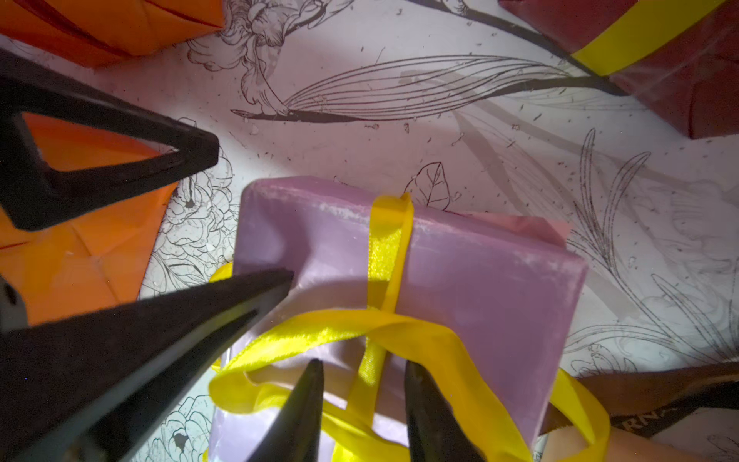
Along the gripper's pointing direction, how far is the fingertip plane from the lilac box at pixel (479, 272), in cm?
1.5 centimetres
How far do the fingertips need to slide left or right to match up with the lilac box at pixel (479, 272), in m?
0.042 metres right
